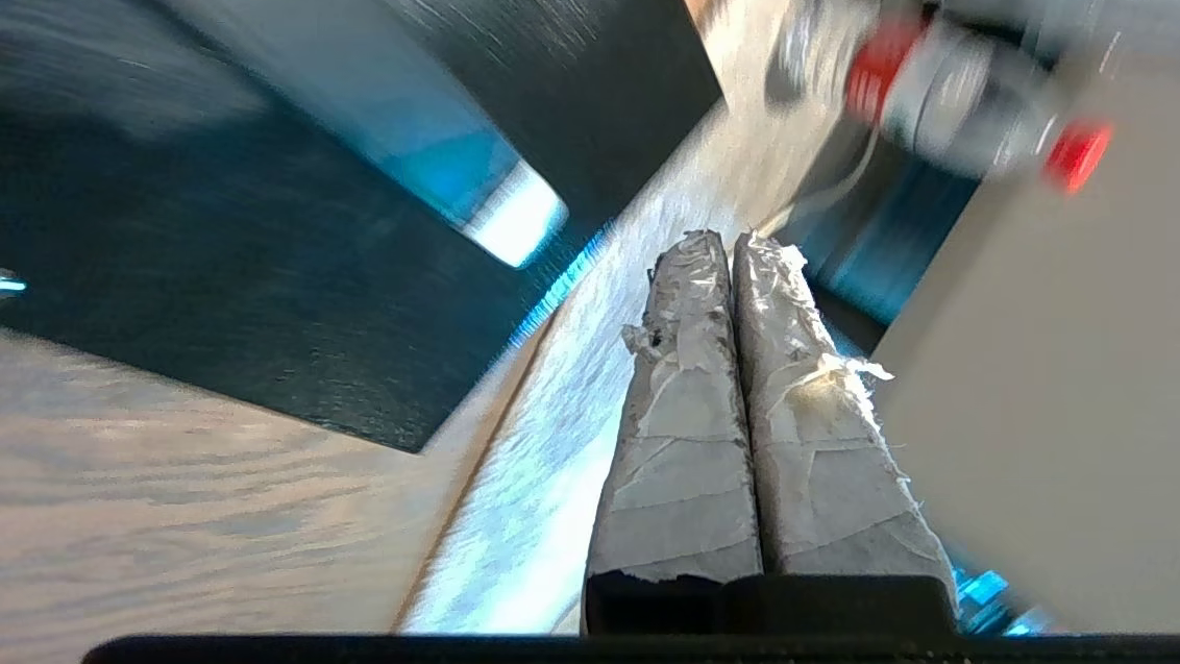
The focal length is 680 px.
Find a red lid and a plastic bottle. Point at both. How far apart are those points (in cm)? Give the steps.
Red lid: pixel (1072, 145), depth ≈ 35.9 cm
Plastic bottle: pixel (961, 98), depth ≈ 38.4 cm
Offset in the image plane ≈ 5.8 cm
Depth offset = 38.4 - 35.9 = 2.5 cm
Distance = √(offset in the image plane² + depth offset²) = √(5.8² + 2.5²) = 6.3 cm
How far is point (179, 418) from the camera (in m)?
0.31
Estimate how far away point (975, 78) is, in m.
0.38
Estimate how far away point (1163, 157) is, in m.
0.43
